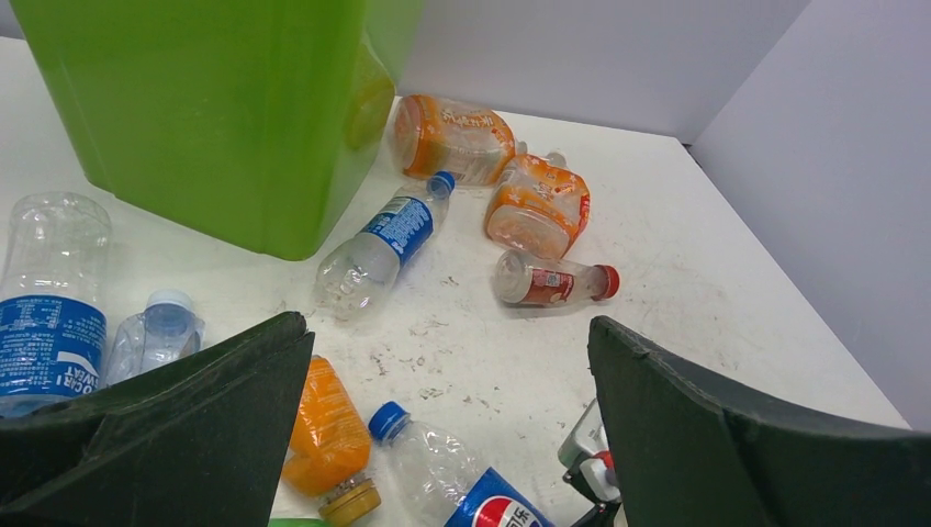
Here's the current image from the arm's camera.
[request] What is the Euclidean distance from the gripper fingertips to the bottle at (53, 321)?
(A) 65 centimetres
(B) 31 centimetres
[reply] B
